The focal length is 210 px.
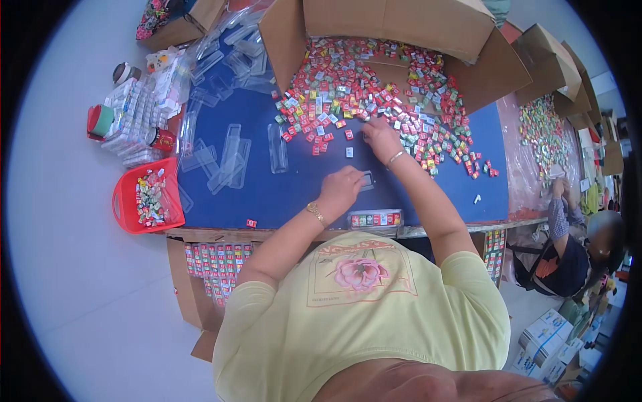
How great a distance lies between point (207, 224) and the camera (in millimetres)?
546

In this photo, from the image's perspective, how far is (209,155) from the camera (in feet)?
1.72

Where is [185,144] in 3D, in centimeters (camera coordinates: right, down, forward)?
(-43.3, -18.8, 52.6)

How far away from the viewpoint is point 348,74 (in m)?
0.49

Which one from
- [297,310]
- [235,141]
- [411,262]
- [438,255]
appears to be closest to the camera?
[297,310]

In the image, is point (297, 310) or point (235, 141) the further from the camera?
point (235, 141)

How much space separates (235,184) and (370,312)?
18.59 inches

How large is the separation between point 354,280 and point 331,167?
1.057 ft

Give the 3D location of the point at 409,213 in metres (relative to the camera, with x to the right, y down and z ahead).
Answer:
(0.234, 0.026, 0.522)

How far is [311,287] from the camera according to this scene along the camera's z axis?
0.875 feet

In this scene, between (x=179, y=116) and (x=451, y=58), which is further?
(x=179, y=116)

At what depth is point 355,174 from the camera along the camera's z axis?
0.45 m

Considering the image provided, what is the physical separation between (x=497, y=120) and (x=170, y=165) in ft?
3.70

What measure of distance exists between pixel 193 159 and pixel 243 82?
0.28m

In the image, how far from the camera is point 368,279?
26.4cm

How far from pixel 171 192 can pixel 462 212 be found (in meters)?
0.91

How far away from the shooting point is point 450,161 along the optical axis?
0.51 metres

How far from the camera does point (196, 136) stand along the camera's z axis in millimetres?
531

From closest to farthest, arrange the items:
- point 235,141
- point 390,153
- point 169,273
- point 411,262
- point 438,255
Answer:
point 411,262 → point 438,255 → point 390,153 → point 235,141 → point 169,273

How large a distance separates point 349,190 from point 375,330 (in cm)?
28.6

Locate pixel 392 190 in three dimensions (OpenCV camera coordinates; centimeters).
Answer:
(19.0, -3.6, 53.8)

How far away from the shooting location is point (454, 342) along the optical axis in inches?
5.86

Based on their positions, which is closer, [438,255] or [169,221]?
[438,255]
